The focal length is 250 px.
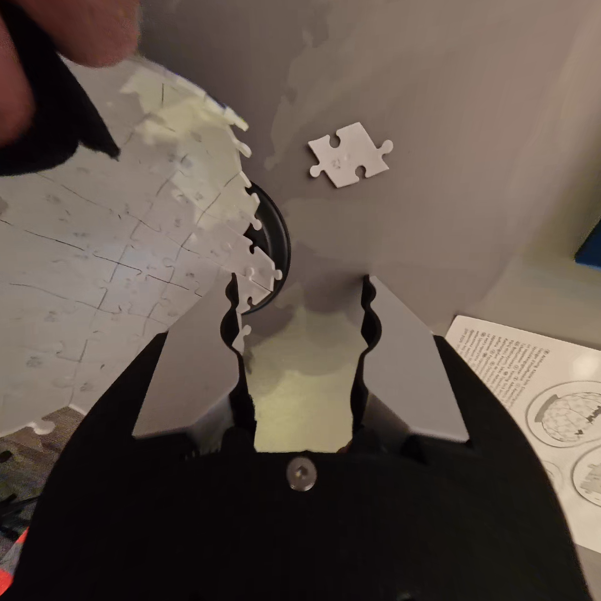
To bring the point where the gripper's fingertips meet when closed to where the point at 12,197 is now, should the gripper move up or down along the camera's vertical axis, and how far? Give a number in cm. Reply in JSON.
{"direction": "up", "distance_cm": 2.2}

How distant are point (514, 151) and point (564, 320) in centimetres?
9.5

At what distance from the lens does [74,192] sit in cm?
10.6

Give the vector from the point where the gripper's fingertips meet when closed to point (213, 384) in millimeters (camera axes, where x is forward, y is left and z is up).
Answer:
(-81, 25, -39)

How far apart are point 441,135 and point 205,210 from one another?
0.124 m

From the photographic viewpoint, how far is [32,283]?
4.08 inches

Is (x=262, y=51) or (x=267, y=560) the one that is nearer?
(x=267, y=560)

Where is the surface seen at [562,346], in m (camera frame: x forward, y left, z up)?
(0.143, -0.149, -0.026)

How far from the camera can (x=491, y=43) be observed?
10.8cm

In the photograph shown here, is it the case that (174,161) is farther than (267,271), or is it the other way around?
(267,271)

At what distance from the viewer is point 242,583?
0.037 meters

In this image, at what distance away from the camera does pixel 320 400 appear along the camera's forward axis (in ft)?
0.621

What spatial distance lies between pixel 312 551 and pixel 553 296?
17.1 centimetres

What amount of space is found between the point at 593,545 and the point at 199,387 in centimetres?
31.0

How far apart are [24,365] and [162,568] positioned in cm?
10.7

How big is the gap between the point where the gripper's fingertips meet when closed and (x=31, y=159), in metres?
0.118

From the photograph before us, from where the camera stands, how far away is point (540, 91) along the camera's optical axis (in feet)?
0.363

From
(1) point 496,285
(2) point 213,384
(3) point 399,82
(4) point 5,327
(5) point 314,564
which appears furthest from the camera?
(1) point 496,285

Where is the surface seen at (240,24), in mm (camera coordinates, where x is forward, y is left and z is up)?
(123, 29, 134)

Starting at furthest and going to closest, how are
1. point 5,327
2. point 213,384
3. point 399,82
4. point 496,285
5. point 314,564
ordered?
point 496,285, point 399,82, point 5,327, point 213,384, point 314,564

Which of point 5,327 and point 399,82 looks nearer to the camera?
point 5,327

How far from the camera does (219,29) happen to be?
0.125 m

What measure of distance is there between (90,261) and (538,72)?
219mm

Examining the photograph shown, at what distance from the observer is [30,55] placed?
0.126 feet

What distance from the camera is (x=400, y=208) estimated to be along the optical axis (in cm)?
13.7

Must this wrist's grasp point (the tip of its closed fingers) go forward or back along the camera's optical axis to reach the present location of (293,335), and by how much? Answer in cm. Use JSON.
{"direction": "forward", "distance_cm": 2.2}

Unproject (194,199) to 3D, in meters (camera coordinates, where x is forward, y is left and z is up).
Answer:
(0.131, 0.055, 0.052)
